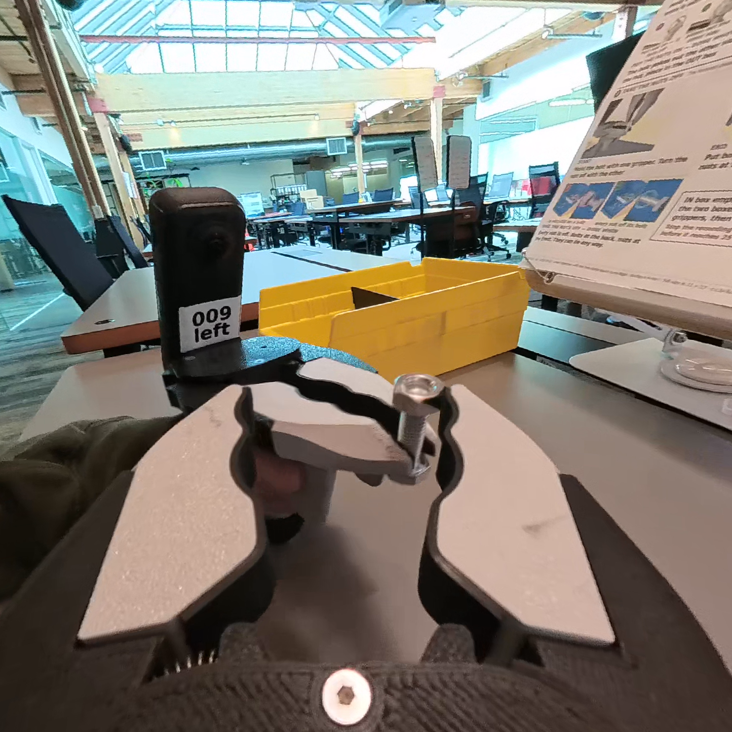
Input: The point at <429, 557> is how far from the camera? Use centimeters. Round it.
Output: 7 cm
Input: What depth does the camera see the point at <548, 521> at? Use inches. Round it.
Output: 3 in
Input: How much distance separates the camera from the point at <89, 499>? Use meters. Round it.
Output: 0.23 m
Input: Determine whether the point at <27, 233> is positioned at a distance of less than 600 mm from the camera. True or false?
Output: False
